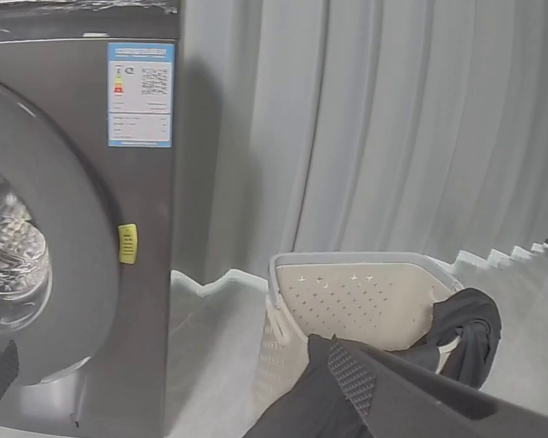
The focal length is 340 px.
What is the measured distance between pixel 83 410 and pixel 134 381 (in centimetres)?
13.7

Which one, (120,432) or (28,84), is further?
(120,432)

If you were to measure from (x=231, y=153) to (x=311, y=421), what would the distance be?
68.7 centimetres

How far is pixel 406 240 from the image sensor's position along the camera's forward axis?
4.339 ft

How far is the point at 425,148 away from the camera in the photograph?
1.194 meters

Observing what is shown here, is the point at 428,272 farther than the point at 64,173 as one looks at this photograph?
Yes

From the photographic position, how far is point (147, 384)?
494 millimetres

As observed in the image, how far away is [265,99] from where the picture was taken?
0.949 meters

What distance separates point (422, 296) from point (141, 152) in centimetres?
67.5

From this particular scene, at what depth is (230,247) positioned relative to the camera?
1.103 metres

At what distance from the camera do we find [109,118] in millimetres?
306

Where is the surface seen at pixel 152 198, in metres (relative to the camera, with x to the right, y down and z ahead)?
(-0.135, -0.022, 0.360)

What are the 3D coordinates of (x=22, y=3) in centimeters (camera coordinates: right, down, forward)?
(-23.1, -21.1, 21.9)

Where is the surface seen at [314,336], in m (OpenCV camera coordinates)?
(0.061, 0.164, 0.476)

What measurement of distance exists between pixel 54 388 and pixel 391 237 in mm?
1195

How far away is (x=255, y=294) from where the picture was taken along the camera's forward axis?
1.126 m

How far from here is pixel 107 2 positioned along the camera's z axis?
24.9cm

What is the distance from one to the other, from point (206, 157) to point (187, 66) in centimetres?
26.1

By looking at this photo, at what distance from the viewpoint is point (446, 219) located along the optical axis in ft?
4.564

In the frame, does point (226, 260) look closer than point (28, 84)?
No

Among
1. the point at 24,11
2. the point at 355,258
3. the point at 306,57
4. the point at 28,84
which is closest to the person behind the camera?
the point at 24,11

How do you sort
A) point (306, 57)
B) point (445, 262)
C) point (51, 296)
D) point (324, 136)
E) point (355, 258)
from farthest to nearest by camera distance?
point (445, 262), point (324, 136), point (306, 57), point (355, 258), point (51, 296)

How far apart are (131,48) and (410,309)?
0.767 metres
